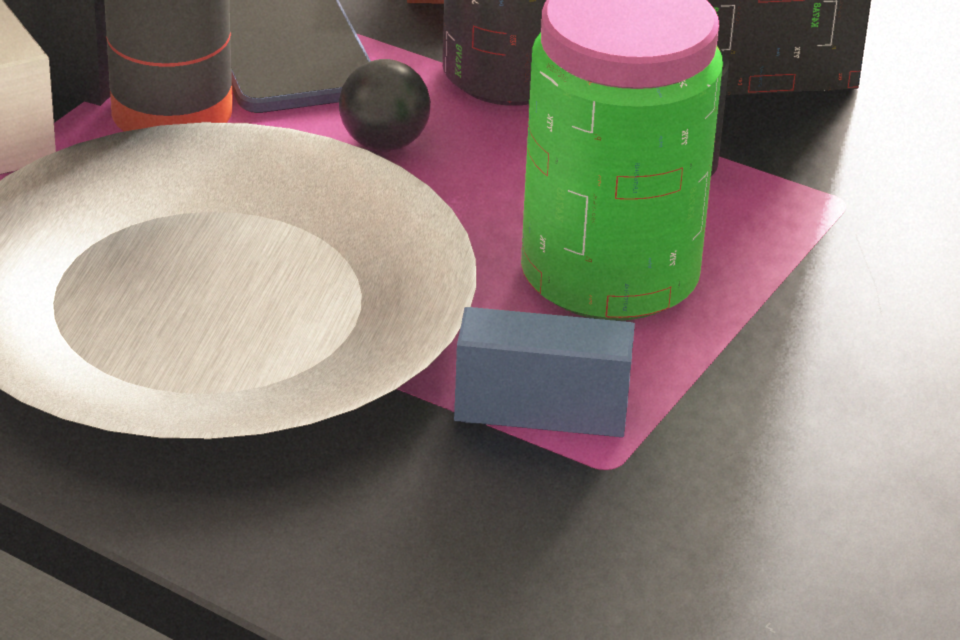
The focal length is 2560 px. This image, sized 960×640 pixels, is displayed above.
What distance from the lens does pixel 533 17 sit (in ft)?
3.943

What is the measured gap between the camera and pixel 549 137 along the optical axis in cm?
105.5

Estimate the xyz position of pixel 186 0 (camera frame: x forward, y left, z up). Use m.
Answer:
(1.157, 0.133, 0.144)

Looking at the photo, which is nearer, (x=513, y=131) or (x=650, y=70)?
(x=650, y=70)

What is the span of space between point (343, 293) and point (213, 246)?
0.219 ft

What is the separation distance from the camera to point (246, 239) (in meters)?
1.132

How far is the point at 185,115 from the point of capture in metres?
1.192

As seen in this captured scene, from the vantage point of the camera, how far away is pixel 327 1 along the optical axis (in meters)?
1.295

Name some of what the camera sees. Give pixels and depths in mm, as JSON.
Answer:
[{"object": "ball", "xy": [384, 105], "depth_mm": 1171}, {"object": "plate", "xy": [222, 280], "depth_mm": 1106}]

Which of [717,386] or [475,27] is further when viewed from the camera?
[475,27]

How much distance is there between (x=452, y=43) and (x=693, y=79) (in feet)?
0.714

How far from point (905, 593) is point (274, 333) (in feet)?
0.943

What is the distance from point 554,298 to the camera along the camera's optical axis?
3.598 feet

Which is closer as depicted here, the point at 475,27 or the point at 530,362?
the point at 530,362

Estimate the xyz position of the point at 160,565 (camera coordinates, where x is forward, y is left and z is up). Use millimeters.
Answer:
(966, 120, -93)

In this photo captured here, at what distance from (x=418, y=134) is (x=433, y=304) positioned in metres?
0.136

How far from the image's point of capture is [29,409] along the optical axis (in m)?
1.038

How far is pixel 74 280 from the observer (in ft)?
3.617
